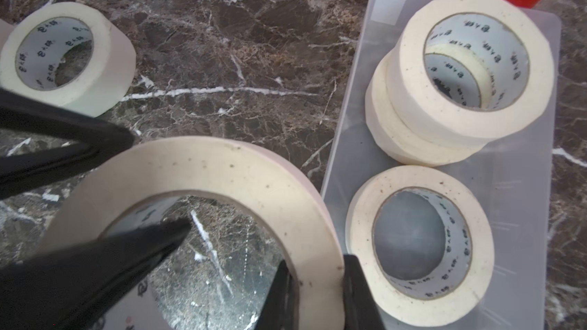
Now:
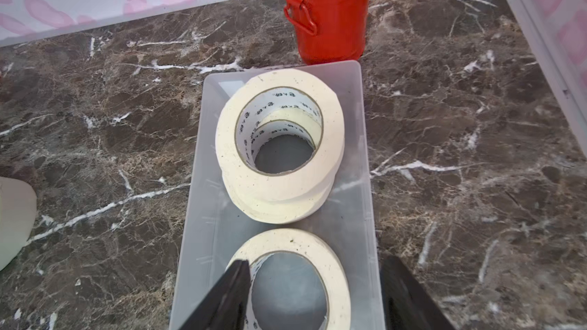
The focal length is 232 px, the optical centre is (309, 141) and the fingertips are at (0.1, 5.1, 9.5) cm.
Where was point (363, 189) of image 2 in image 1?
[500, 158]
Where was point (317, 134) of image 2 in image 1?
[485, 84]
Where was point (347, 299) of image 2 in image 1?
[492, 256]
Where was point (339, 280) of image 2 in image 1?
[486, 235]
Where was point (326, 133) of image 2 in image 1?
[533, 82]
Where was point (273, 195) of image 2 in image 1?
[465, 128]
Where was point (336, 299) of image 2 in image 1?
[480, 252]
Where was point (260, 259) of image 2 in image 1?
[402, 190]
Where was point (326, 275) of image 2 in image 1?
[473, 226]
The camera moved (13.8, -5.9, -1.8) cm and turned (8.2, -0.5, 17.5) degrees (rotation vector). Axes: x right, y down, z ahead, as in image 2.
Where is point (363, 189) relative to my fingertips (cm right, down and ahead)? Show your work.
Match in image 1: (500, 158)
Lens distortion: small
Corrected for the turn = (500, 158) rotated by (-8.2, 0.5, -17.5) degrees = (505, 132)
Shift in x = 505 − 363 = 142 px
Pixels from centre = 505 − 309 = 196 px
Depth = (focal length × move right − pixels from centre × move ahead) ÷ shift = (232 × 13.8 − 196 × (-1.8)) ÷ 142 = (3201.6 − (-352.8)) ÷ 142 = 3554.4 ÷ 142 = 25.0 cm
Right of the camera ≈ 5.9 cm
Down from the camera ≈ 4.8 cm
From the fingertips = (right, down, depth) − fingertips = (5.9, 4.8, 25.0) − (0.1, 5.1, 9.5) = (5.8, -0.3, 15.5) cm
Between the fingers? no
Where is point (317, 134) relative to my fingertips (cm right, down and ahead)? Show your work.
Match in image 1: (485, 84)
Lens distortion: small
Corrected for the turn = (485, 84) rotated by (-8.2, 0.5, -17.5) degrees = (462, 69)
Shift in x = 462 − 317 = 145 px
Pixels from centre = 462 − 309 = 153 px
Depth = (focal length × move right − pixels from centre × move ahead) ÷ shift = (232 × 13.8 − 153 × (-1.8)) ÷ 145 = (3201.6 − (-275.4)) ÷ 145 = 3477 ÷ 145 = 24.0 cm
Right of the camera = (x − centre x) × depth ÷ focal length = (317 − 309) × 24.0 ÷ 232 = 0.8 cm
Down from the camera = (y − centre y) × depth ÷ focal length = (134 − 141) × 24.0 ÷ 232 = -0.7 cm
From the fingertips = (right, down, depth) − fingertips = (0.8, -0.7, 24.0) − (0.1, 5.1, 9.5) = (0.7, -5.8, 14.5) cm
Between the fingers? no
